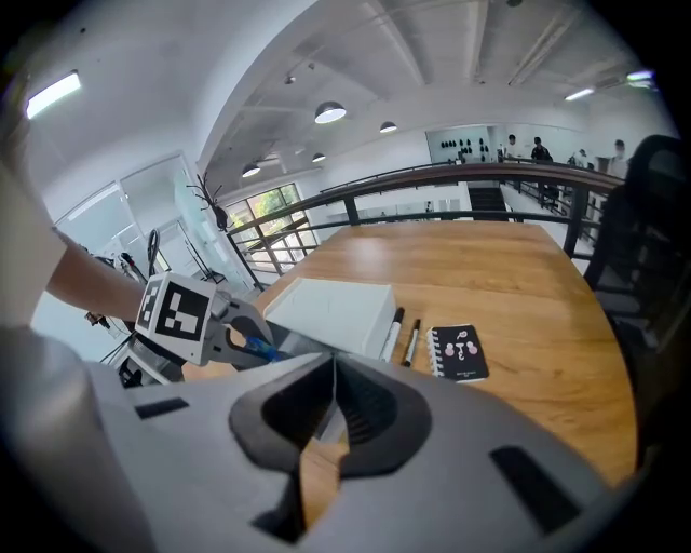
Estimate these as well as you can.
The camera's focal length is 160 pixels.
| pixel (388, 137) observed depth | 4.626 m |
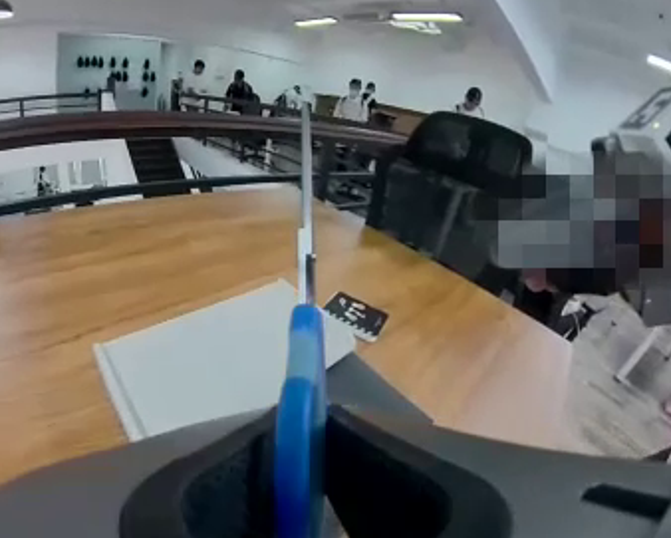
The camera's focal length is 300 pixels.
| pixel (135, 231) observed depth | 0.574 m |
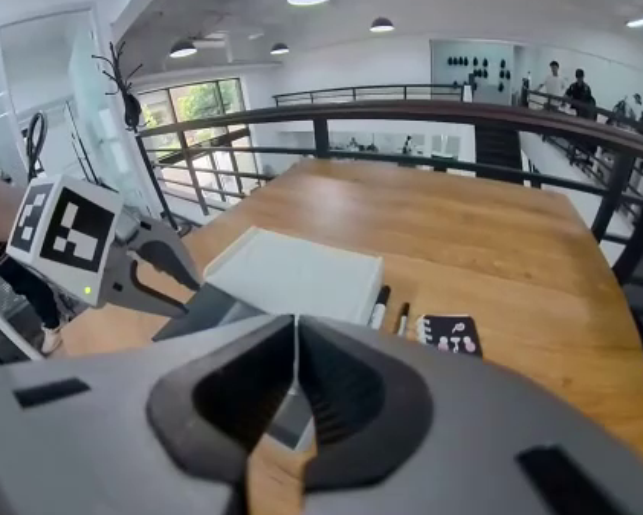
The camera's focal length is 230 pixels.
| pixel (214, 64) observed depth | 3.623 m |
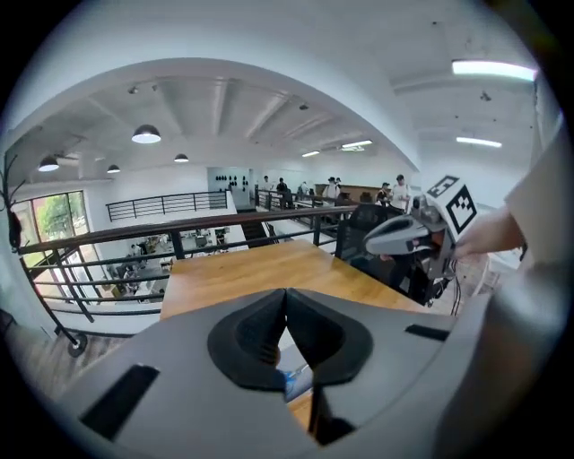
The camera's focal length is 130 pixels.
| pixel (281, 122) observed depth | 4.266 m |
